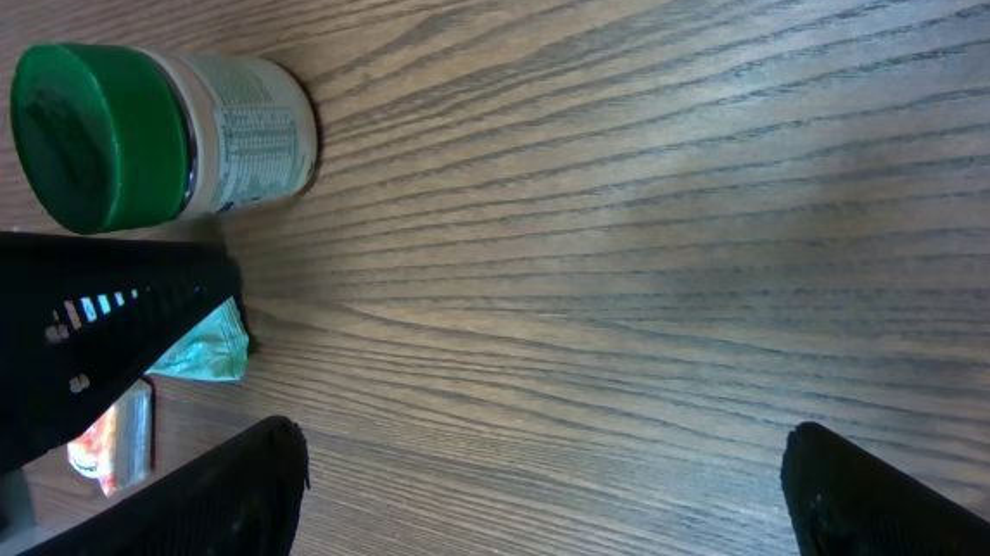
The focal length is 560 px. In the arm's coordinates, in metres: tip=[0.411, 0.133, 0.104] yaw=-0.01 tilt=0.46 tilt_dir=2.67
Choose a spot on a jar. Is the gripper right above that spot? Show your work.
Jar: pixel (166, 135)
Spot straight below the gripper: (680, 280)
Offset right in the picture ≈ -0.162 m
Offset up in the picture ≈ 0.048 m
Picture right, in the arm's axes = (cos(yaw), sin(yaw)) = (cos(-0.01), sin(-0.01)) = (1.000, -0.010)
Picture up, in the arm's axes = (-sin(yaw), cos(yaw)) = (0.010, 1.000)
Move = offset right × picture right + offset up × picture up = -0.162 × (1.000, -0.010) + 0.048 × (0.010, 1.000) = (-0.162, 0.050) m
New position = tip + move = (0.411, 0.133) + (-0.162, 0.050) = (0.249, 0.183) m
Distance to move = √((-0.162)² + 0.050²) = 0.170 m
Lined up (within 0.02 m)? 0.170 ≥ 0.02, so no
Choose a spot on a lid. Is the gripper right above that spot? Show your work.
Lid: pixel (97, 116)
Spot straight below the gripper: (680, 280)
Offset right in the picture ≈ -0.172 m
Offset up in the picture ≈ 0.054 m
Picture right, in the arm's axes = (cos(yaw), sin(yaw)) = (cos(-0.01), sin(-0.01)) = (1.000, -0.010)
Picture up, in the arm's axes = (-sin(yaw), cos(yaw)) = (0.010, 1.000)
Move = offset right × picture right + offset up × picture up = -0.172 × (1.000, -0.010) + 0.054 × (0.010, 1.000) = (-0.171, 0.056) m
New position = tip + move = (0.411, 0.133) + (-0.171, 0.056) = (0.240, 0.189) m
Distance to move = √((-0.171)² + 0.056²) = 0.180 m
Lined up (within 0.02 m)? 0.180 ≥ 0.02, so no
